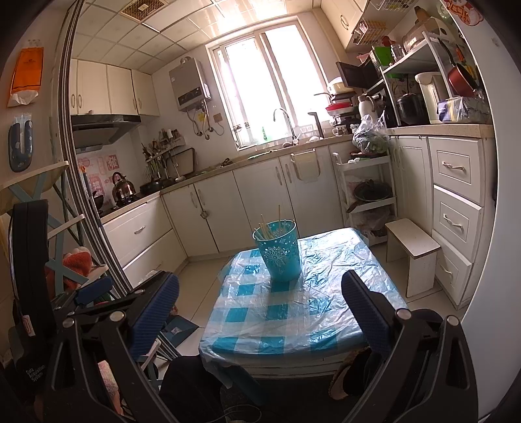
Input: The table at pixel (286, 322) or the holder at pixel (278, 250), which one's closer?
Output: table
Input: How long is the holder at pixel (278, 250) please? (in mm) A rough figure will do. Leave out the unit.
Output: 199
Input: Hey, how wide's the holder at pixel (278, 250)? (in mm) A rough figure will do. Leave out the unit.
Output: 110
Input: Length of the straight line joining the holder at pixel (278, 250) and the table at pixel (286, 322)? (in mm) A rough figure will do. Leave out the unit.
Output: 203
